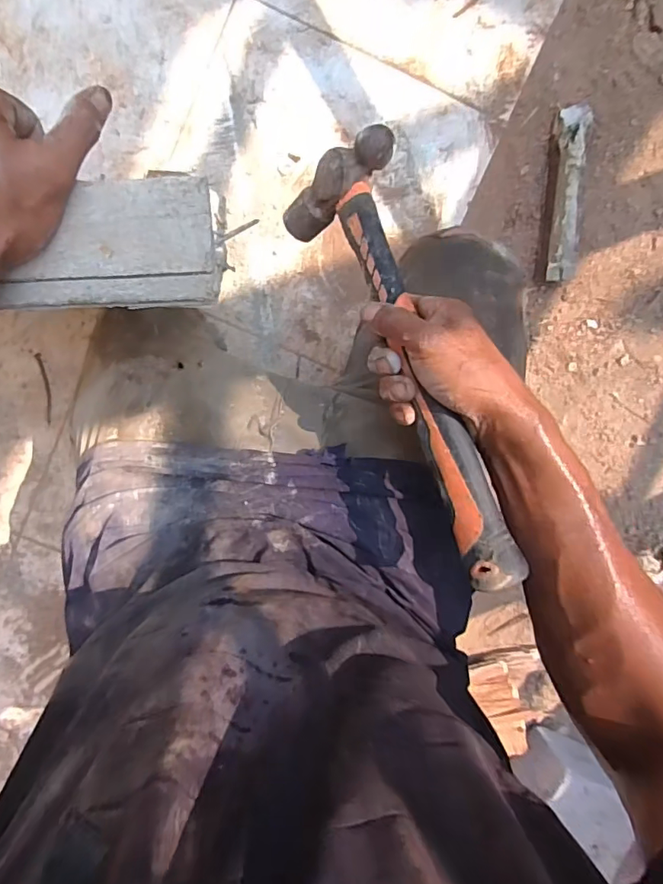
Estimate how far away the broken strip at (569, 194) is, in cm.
68.0
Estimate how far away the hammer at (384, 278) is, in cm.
38.6
